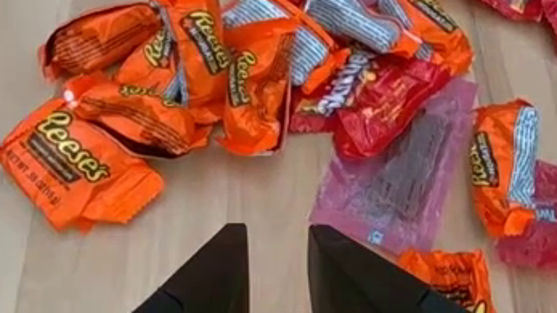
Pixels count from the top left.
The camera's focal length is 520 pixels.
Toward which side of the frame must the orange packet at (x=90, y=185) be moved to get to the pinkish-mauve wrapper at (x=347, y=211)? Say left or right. right
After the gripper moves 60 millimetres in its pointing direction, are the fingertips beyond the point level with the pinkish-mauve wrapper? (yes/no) no
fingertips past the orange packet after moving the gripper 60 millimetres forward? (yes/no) no
